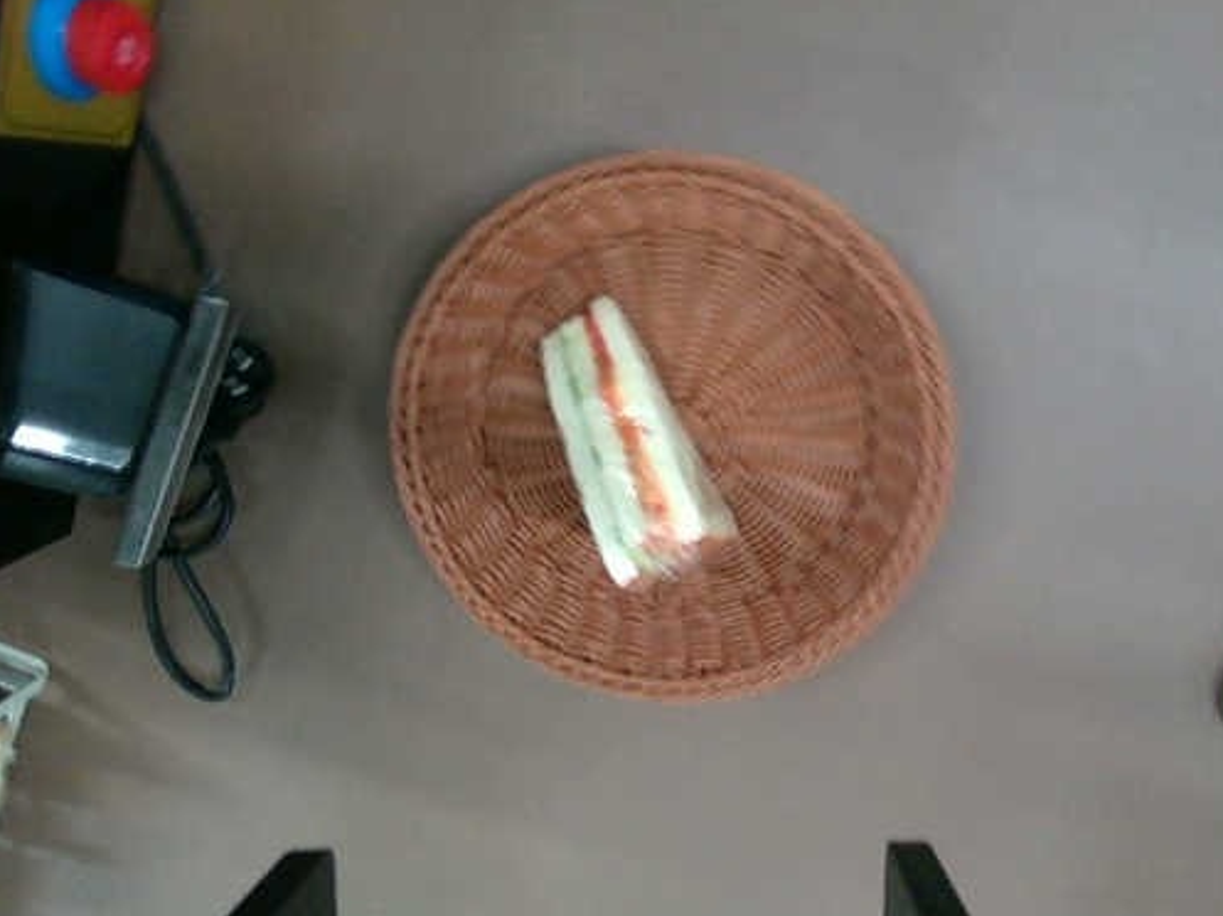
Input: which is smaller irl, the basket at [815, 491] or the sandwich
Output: sandwich
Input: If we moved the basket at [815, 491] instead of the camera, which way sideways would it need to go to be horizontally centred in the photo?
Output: left
